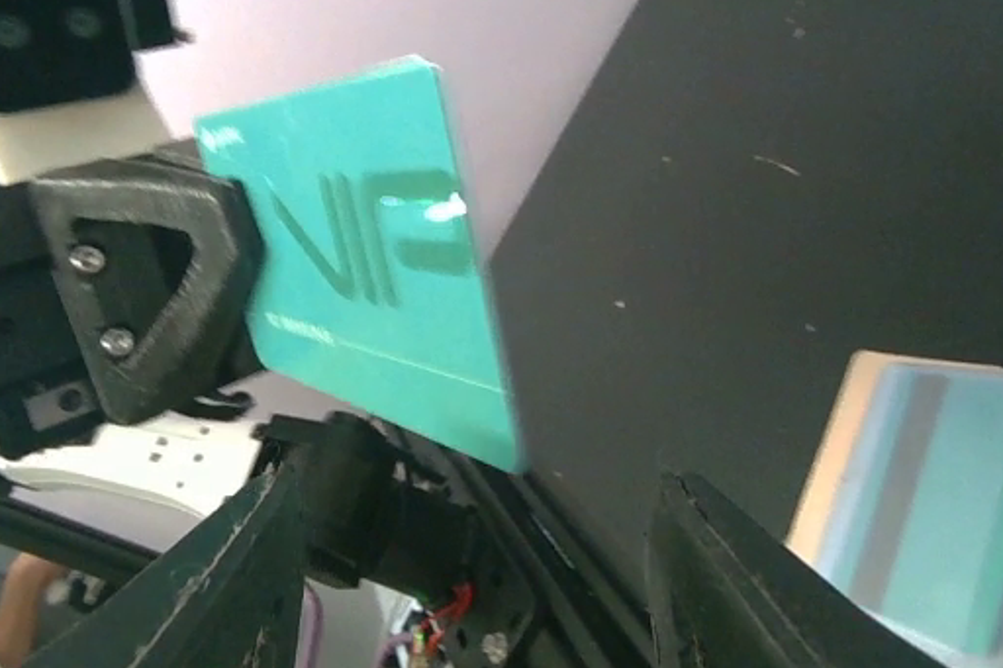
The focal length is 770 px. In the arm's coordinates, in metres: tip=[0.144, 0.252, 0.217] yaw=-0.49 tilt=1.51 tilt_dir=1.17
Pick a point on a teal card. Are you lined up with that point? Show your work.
Teal card: pixel (371, 312)
Going straight down, the gripper lands: below the picture
Gap right in the picture ≈ -0.002 m
Gap up in the picture ≈ 0.029 m
Picture right, in the arm's axes = (cos(yaw), sin(yaw)) = (cos(-0.49), sin(-0.49)) = (0.882, -0.471)
Picture up, in the arm's axes = (-sin(yaw), cos(yaw)) = (0.471, 0.882)
Move = gap right · picture right + gap up · picture up = -0.002 · (0.882, -0.471) + 0.029 · (0.471, 0.882) = (0.012, 0.027) m
Target = tip + move = (0.144, 0.252) + (0.012, 0.027) = (0.156, 0.279) m
Length of the move = √(0.012² + 0.027²) = 0.030 m
Lined up (within 0.02 m)? 0.030 ≥ 0.02, so no
